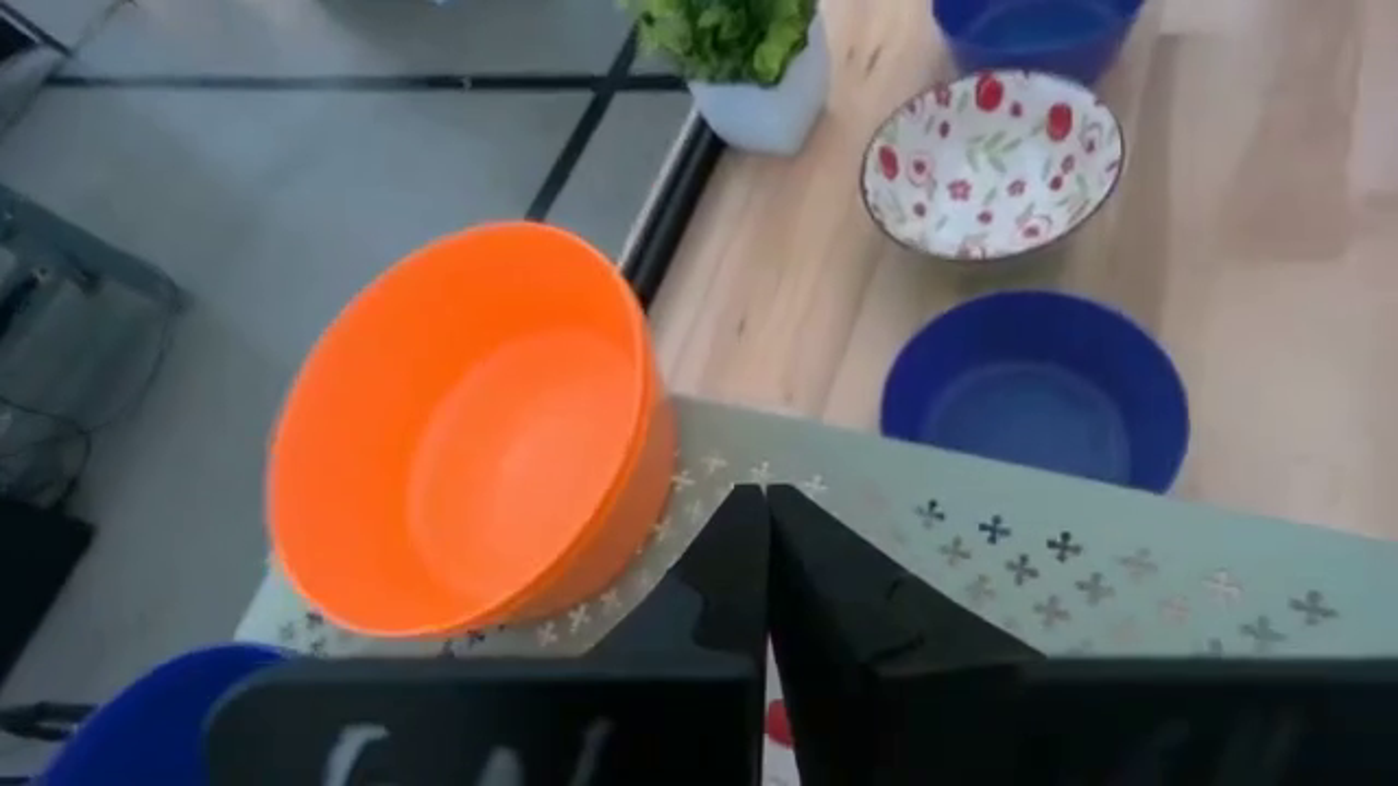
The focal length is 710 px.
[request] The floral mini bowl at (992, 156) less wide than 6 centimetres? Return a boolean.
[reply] False
